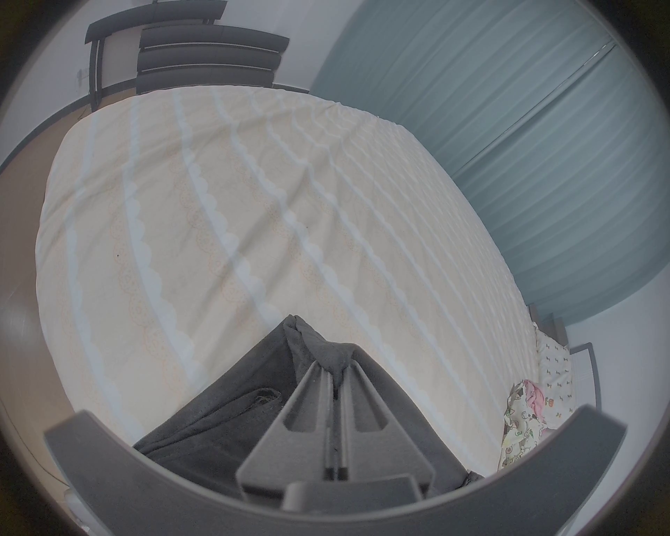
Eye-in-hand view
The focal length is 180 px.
The point at 193,155 sits 16.9 cm from the camera.
The vector from the point at 193,155 to the point at 305,265 has a length of 20.4 cm.
Comparing the point at 369,133 with the point at 305,265, the nearer to the camera is the point at 305,265.
